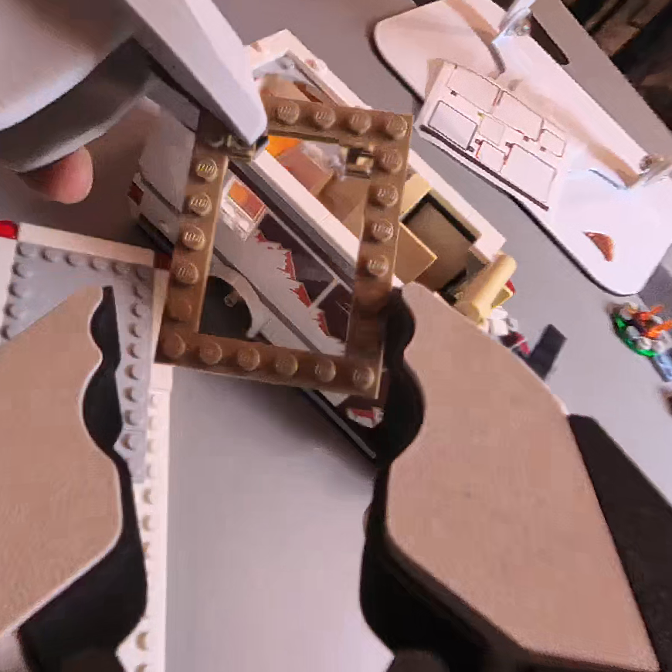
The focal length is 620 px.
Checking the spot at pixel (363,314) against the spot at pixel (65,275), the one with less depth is the spot at pixel (363,314).
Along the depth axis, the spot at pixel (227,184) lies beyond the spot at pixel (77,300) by 85 mm.
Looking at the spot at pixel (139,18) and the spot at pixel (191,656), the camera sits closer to the spot at pixel (139,18).
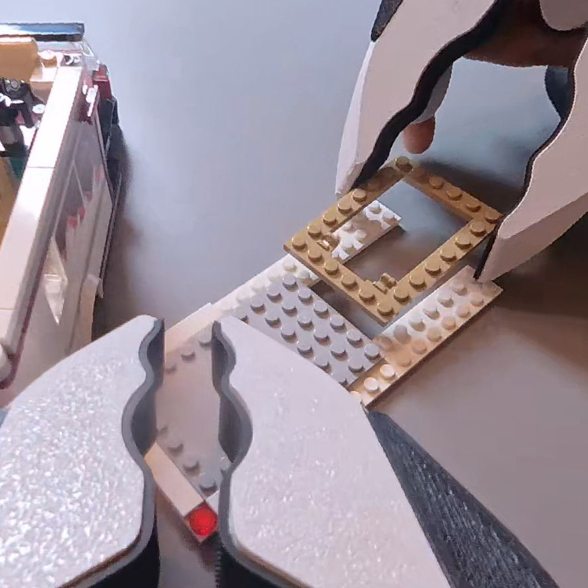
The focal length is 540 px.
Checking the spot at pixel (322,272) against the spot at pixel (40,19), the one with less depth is the spot at pixel (322,272).
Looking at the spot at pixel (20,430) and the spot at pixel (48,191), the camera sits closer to the spot at pixel (20,430).
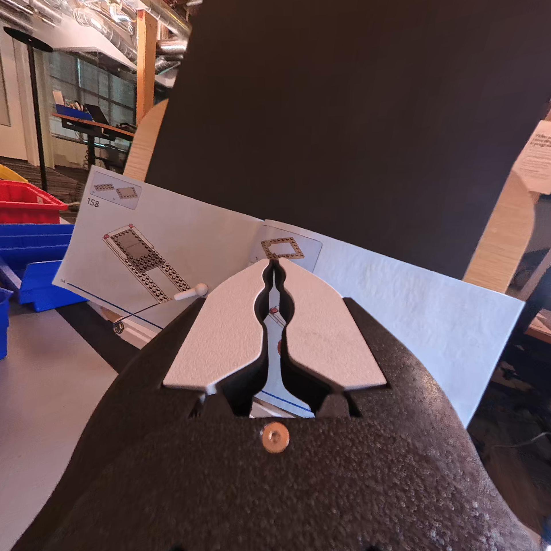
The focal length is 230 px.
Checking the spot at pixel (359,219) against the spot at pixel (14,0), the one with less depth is the spot at pixel (359,219).
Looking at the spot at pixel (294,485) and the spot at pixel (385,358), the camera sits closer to the spot at pixel (294,485).
